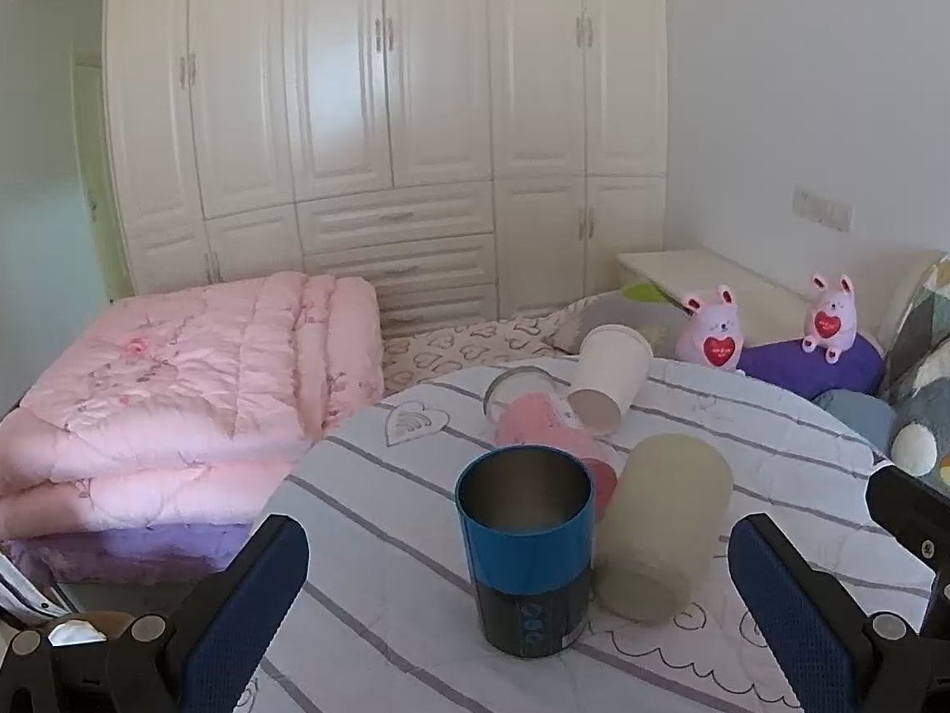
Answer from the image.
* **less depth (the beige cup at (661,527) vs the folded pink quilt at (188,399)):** The beige cup.
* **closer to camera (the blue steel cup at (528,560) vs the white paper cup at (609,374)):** The blue steel cup.
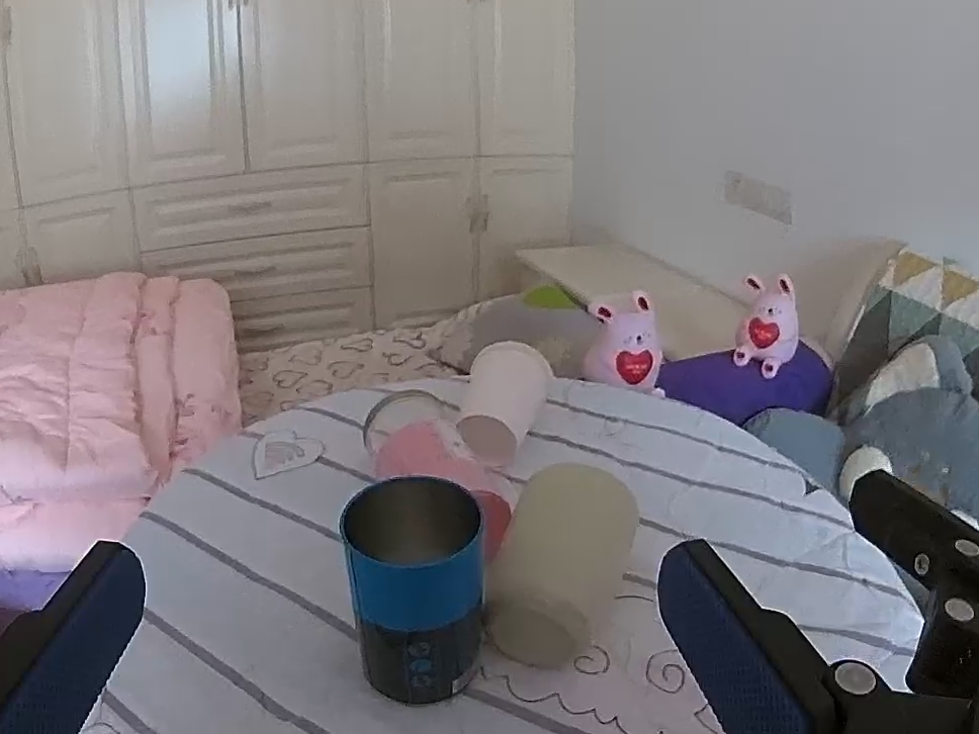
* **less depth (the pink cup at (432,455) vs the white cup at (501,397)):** The pink cup.
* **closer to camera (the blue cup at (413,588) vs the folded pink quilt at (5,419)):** The blue cup.
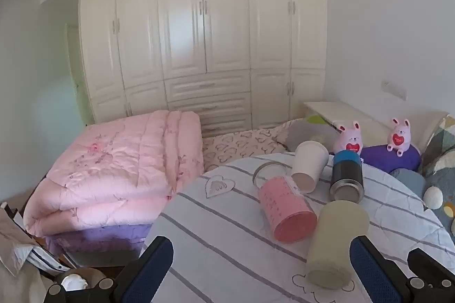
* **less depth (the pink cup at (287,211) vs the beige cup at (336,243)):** The beige cup.
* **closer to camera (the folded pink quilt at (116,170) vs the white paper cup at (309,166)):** The white paper cup.
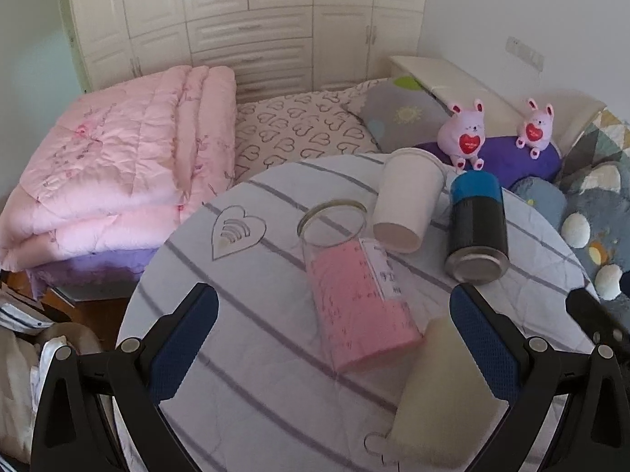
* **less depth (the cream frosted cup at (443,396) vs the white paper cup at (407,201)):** The cream frosted cup.
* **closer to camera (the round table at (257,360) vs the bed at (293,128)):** The round table.
